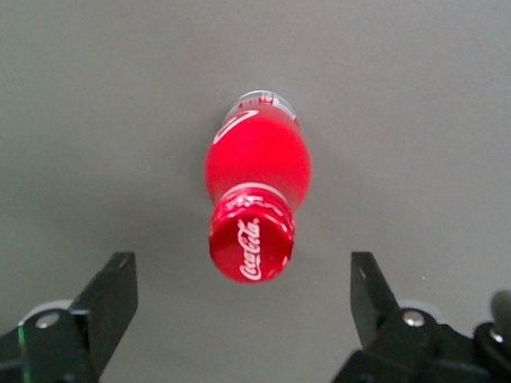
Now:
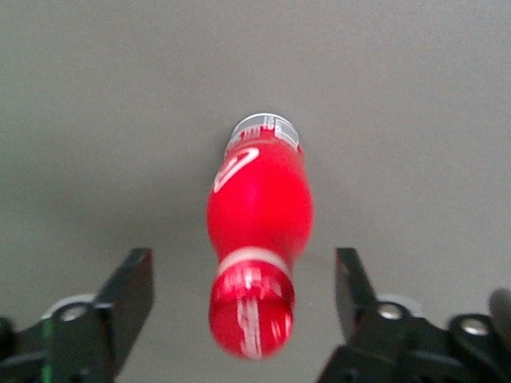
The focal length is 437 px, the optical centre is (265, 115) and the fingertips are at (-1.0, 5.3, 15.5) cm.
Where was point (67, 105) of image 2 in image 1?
[61, 96]
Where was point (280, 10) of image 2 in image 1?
out of view
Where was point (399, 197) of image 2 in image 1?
[398, 170]
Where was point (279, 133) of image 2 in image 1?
[277, 104]
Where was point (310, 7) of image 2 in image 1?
out of view
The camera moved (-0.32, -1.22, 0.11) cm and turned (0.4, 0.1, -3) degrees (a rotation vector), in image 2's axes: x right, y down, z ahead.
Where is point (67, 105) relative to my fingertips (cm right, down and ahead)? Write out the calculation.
In image 1: (61, 96)
Lens distortion: small
Corrected for the turn = (61, 96) rotated by (-0.4, -0.1, 3) degrees = (61, 88)
Shift in y = 88 - 105 = -17 px
Pixels from centre = 88 - 115 = -27 px
Depth = (focal length × move down - pixels from centre × move ahead) / shift = (437 × (-1.22) - (-27) × 0.11) / (-17) = (-533.14 - (-2.97)) / (-17) = -530.17 / (-17) = 31.2 cm
Right of the camera = (x - centre x) × depth / focal length = (67 - 265) × 31.2 / 437 = -14.1 cm
Down from the camera = (y - centre y) × depth / focal length = (105 - 115) × 31.2 / 437 = -0.7 cm
Offset = (right, down, depth) - fingertips = (-14.1, -0.7, 31.2) - (-1.0, 5.3, 15.5) = (-13.1, -6.0, 15.7) cm
Between the fingers? no
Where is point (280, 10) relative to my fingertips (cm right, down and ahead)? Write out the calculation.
In image 1: out of view, so can't triangulate
Depth by eye ≈ 30.2 cm
Right of the camera = (x - centre x) × depth / focal length = (280 - 265) × 30.2 / 437 = 1.0 cm
Down from the camera = (y - centre y) × depth / focal length = (10 - 115) × 30.2 / 437 = -7.3 cm
Offset = (right, down, depth) - fingertips = (1.0, -7.3, 30.2) - (-1.0, 5.3, 15.5) = (2.0, -12.6, 14.7) cm
Between the fingers? no
